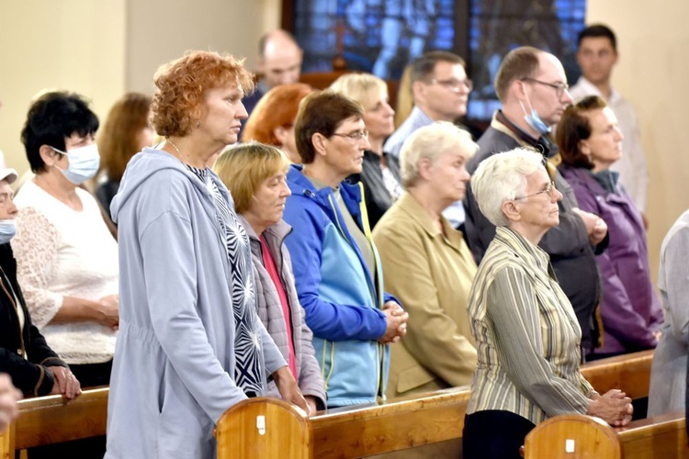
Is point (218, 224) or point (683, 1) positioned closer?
point (218, 224)

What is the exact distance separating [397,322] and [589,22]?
25.7 ft

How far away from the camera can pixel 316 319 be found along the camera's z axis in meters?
7.11

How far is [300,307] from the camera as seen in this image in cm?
702

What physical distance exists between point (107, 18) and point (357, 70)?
262 cm

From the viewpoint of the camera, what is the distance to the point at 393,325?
24.4 ft

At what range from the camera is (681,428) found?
6.62 m

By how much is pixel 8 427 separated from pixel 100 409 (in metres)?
0.78

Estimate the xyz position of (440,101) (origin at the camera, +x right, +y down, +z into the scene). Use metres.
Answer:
(0.46, -0.61, 11.18)

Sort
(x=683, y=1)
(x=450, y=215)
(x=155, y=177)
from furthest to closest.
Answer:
(x=683, y=1) → (x=450, y=215) → (x=155, y=177)

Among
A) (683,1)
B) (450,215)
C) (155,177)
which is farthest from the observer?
(683,1)

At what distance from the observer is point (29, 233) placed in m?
7.71

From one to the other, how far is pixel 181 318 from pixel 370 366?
2102mm

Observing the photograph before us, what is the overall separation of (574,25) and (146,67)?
10.4 feet

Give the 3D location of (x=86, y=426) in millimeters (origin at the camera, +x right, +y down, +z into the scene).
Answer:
(-783, 598, 7152)

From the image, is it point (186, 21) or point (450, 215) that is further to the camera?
point (186, 21)

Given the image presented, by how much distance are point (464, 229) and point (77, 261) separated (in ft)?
7.68

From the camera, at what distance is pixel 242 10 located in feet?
55.3

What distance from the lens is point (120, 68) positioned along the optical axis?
49.2ft

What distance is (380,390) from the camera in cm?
769

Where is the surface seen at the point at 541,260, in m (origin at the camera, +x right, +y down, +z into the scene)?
(0.54, 0.08, 6.44)

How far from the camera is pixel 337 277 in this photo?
292 inches

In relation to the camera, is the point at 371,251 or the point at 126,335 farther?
the point at 371,251
